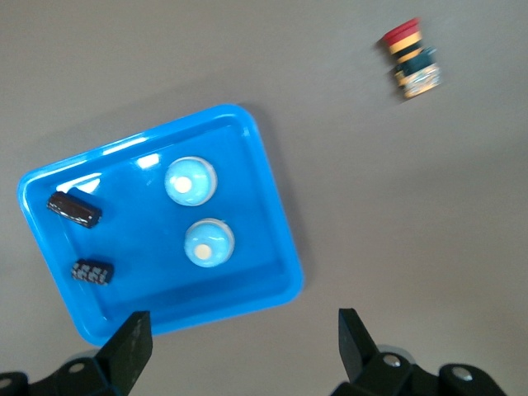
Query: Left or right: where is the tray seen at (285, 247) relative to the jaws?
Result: right
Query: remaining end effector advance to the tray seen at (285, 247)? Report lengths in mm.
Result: 235 mm
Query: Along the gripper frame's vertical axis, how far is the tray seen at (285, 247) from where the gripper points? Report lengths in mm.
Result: down 28 mm
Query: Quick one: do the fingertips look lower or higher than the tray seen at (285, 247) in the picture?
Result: lower
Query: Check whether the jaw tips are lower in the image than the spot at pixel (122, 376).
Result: no
